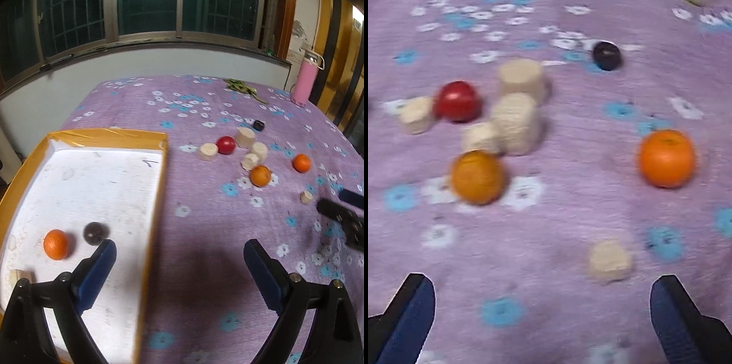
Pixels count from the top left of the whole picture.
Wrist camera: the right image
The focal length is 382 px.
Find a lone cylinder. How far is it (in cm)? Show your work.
Position in the image: (610, 261)
Edges: (587, 262), (633, 258)
Apparent size = √((633 - 587)² + (262 - 258)²) = 46 px
True size ≈ 2.3 cm
Depth = focal length · true size / apparent size = 382 · 2.3 / 46 = 19.1 cm
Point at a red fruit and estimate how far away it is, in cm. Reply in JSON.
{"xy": [457, 101], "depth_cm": 25.9}
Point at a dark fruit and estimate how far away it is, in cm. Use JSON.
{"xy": [607, 55], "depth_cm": 29.4}
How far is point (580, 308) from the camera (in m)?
0.177
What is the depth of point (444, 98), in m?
0.261
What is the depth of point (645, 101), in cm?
27.3
